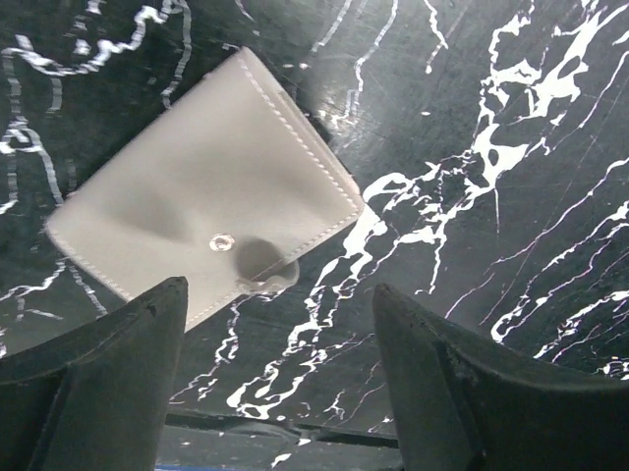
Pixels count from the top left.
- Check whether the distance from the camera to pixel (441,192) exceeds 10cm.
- yes
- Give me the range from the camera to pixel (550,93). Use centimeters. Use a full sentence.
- From the lens, pixel (550,93) is about 18.0cm away.
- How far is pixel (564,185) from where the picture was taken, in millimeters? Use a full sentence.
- Pixel (564,185) appears at a camera distance of 214mm.
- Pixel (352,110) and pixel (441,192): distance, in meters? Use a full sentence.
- A straight line from pixel (352,110) to pixel (441,192) would be 0.064m long.
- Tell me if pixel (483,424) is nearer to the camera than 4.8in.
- yes
